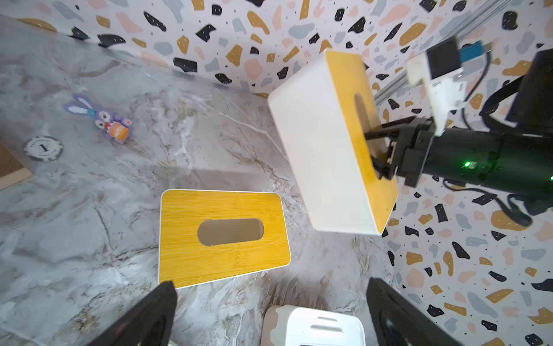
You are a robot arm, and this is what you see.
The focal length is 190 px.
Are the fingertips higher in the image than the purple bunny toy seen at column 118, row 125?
no

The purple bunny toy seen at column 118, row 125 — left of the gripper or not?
yes

